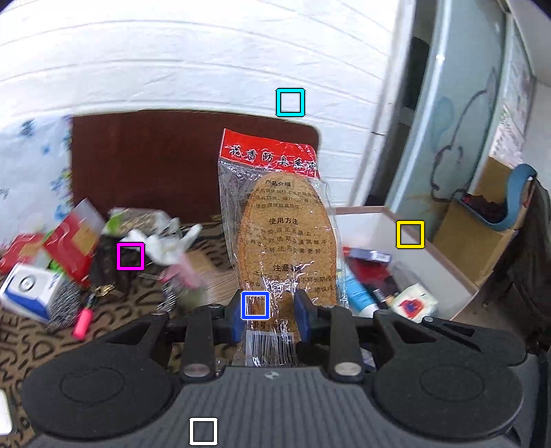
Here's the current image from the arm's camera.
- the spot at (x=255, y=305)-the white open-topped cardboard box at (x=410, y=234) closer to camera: The spot at (x=255, y=305)
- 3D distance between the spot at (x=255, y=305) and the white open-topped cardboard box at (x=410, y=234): 40.3 cm
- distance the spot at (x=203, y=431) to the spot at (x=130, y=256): 37.8 cm
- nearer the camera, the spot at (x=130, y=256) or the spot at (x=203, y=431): The spot at (x=203, y=431)
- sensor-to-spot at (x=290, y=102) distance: 49.2 cm
